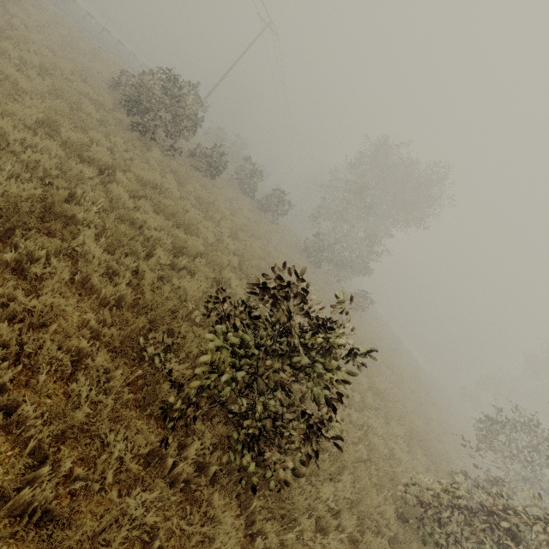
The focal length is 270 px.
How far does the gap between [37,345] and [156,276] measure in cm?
280

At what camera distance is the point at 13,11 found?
34.4 ft

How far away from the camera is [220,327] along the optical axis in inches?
132

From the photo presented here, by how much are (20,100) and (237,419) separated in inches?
338

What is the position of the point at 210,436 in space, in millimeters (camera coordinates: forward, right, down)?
(3881, -904, 2286)

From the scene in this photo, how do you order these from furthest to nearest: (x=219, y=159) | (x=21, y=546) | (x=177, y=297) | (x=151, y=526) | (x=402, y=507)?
1. (x=219, y=159)
2. (x=402, y=507)
3. (x=177, y=297)
4. (x=151, y=526)
5. (x=21, y=546)

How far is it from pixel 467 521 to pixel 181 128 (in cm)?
1615

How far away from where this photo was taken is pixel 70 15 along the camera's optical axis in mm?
20750

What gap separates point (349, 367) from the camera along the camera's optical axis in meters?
11.7

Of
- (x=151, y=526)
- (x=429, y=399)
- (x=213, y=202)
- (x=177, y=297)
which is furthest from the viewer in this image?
(x=429, y=399)

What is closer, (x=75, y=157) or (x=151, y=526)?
(x=151, y=526)

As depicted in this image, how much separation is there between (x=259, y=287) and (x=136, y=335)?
7.51 feet

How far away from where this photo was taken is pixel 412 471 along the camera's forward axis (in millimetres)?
8953

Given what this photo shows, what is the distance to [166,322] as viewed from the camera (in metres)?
5.27

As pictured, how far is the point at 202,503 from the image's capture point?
3.54 metres

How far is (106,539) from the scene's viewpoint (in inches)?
98.0

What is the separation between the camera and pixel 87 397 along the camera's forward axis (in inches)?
134

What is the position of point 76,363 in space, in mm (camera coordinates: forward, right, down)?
(3623, -2610, 1172)

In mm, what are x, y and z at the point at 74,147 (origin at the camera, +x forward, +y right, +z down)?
(6773, -4942, -3143)

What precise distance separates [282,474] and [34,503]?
240cm

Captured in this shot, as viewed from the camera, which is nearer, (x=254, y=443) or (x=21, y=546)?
(x=21, y=546)

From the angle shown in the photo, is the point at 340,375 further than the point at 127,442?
Yes
